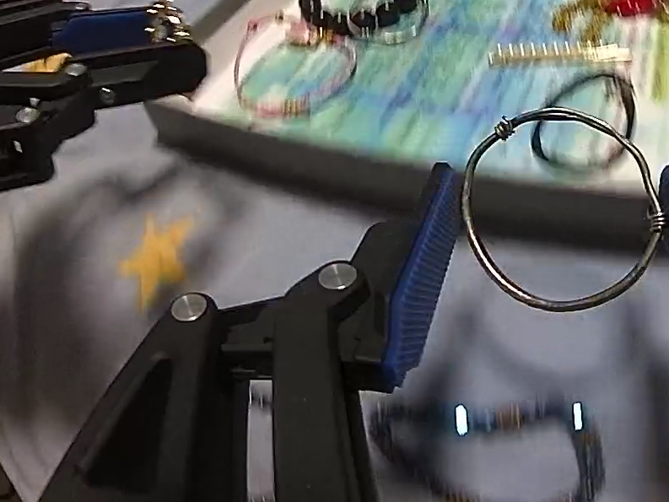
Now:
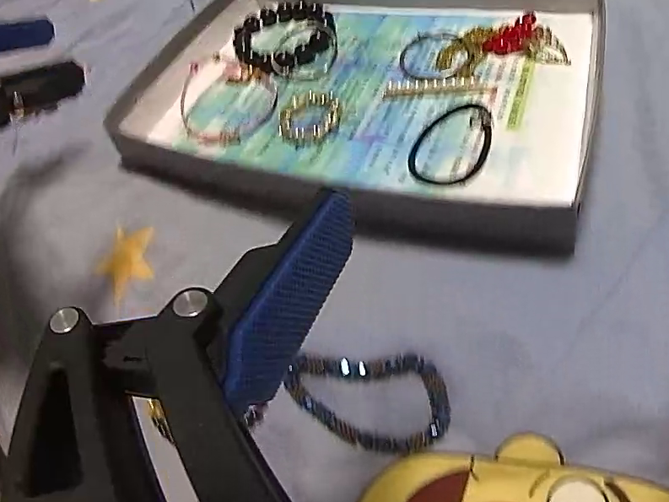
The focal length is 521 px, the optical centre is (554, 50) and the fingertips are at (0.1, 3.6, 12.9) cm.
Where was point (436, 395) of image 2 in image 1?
[587, 448]
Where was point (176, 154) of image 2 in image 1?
[228, 129]
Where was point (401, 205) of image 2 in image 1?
[527, 195]
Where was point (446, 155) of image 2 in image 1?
[580, 133]
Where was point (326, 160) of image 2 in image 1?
[421, 137]
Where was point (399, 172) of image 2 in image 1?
[520, 153]
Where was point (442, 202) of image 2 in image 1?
[582, 191]
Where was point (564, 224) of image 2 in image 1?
out of view
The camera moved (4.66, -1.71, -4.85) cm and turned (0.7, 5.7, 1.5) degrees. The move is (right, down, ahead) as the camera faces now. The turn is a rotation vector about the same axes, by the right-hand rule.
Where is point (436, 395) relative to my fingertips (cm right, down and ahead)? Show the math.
In image 1: (587, 448)
Lens distortion: too large to triangulate
Estimated depth ≈ 16.4 cm
Right of the camera ≈ -4.5 cm
Down from the camera ≈ 13.2 cm
Offset = (right, down, depth) - fingertips = (-4.5, 13.2, 16.4) - (0.1, 3.6, 12.9) = (-4.6, 9.6, 3.5) cm
Between the fingers? no
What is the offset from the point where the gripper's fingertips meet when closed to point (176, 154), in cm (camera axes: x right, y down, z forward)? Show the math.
In image 1: (228, 129)
Lens distortion: too large to triangulate
Estimated depth ≈ 21.8 cm
Right of the camera ≈ -20.0 cm
Down from the camera ≈ 5.5 cm
Offset = (right, down, depth) - fingertips = (-20.0, 5.5, 21.8) - (0.1, 3.6, 12.9) = (-20.1, 1.9, 8.9) cm
Between the fingers? no
